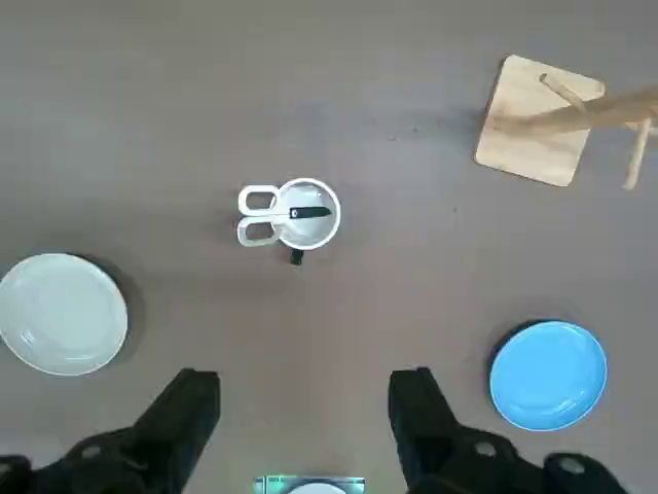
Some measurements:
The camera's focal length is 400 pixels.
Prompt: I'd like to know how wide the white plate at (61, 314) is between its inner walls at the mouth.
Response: 7 inches.

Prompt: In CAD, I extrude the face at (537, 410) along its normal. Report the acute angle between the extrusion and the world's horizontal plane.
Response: 73°.

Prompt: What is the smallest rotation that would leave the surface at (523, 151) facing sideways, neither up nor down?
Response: 89°.

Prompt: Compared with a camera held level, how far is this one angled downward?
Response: 80°.

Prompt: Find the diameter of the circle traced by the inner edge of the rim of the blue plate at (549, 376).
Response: 7 inches.

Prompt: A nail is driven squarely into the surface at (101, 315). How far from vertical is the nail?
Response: 2°.

